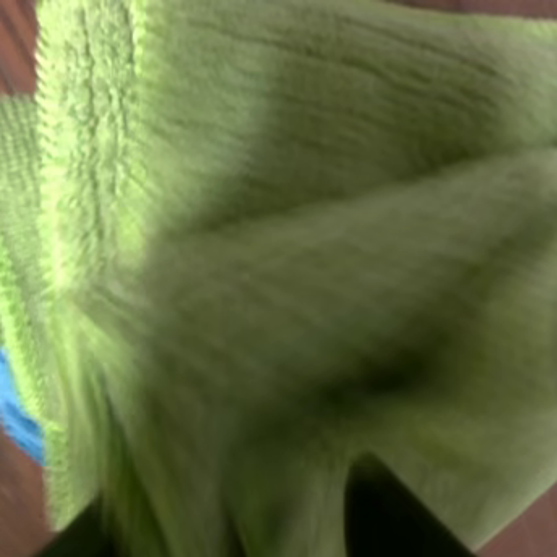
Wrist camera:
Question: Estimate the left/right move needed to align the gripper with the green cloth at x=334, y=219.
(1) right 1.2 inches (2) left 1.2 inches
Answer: (1)

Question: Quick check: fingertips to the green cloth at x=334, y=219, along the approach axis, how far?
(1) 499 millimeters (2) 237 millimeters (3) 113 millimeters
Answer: (3)

